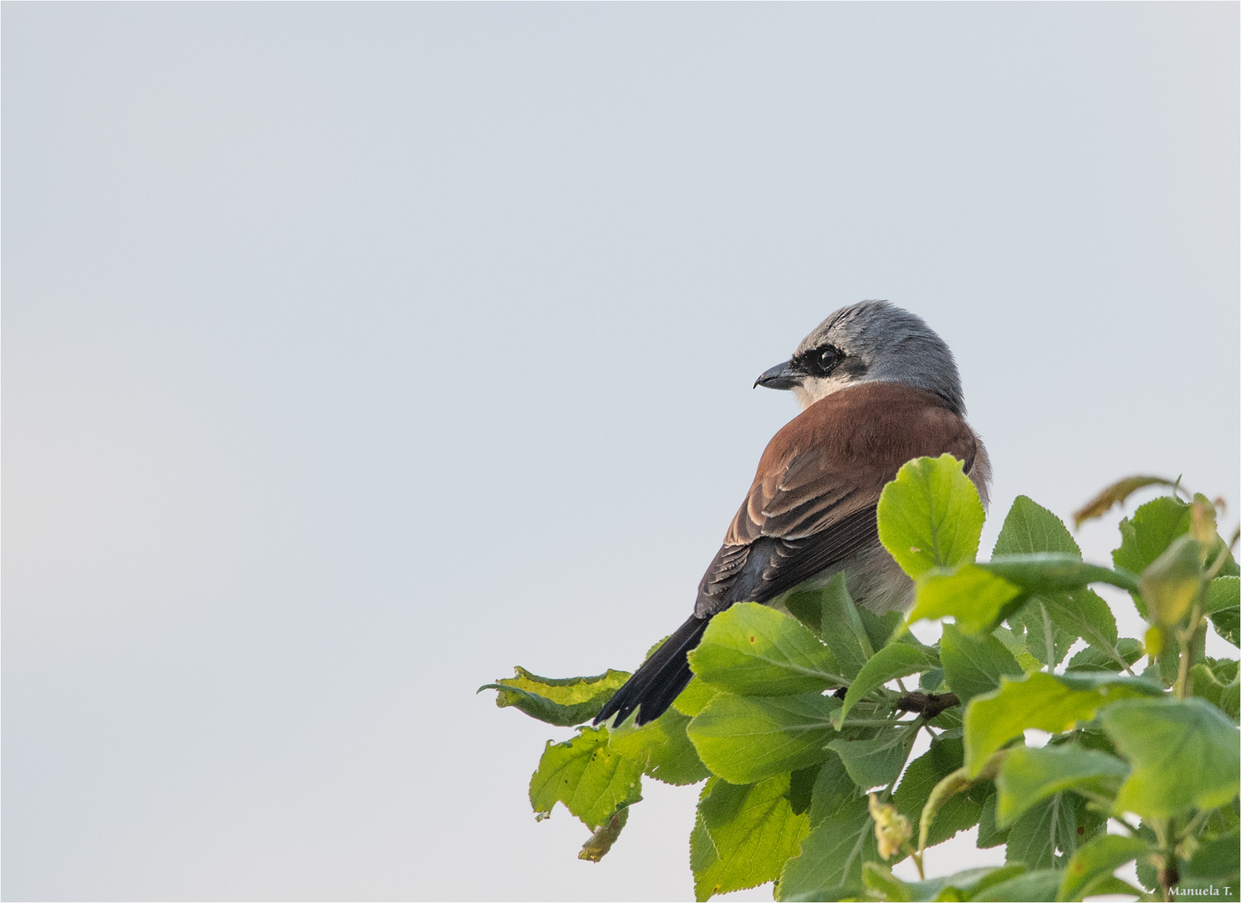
Camera-to-bird near (824, 479) range?
0.599m
In this picture, how far from the camera is the surface at (774, 644)?
0.358m
Please compute the straight-line distance between the surface at (774, 644) and the bird near (824, 479).
0.245m
depth check: the surface at (611, 742) beyond the surface at (952, 602)?
yes
Estimate how far the surface at (952, 602) lies from the surface at (611, 742) in the physical scene.
0.118m
If I'm looking through this camera, how far away is the surface at (1089, 616)?
0.358m
